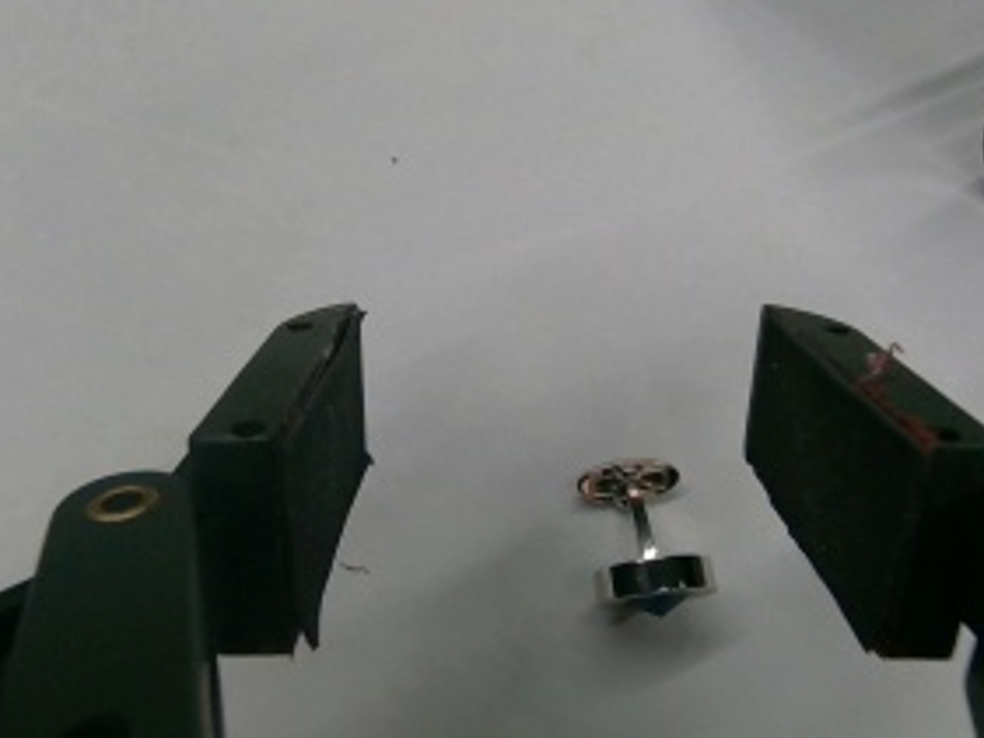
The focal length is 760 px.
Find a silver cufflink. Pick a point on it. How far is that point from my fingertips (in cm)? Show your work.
Where the fingertips would meet: at (551, 369), depth ≈ 11.4 cm
Silver cufflink: at (653, 582), depth ≈ 11.4 cm
Forward = object depth - fingertip depth = 11.4 - 11.4 = 0.0 cm
Right of the fingertips ≈ 1.5 cm
Down from the fingertips ≈ 3.2 cm
Straight-line distance = √(forward² + right² + down²) = √(0.0² + 1.5² + 3.2²) = 3.5 cm
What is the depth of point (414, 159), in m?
0.18
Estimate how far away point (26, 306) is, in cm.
16.5
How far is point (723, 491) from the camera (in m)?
0.13
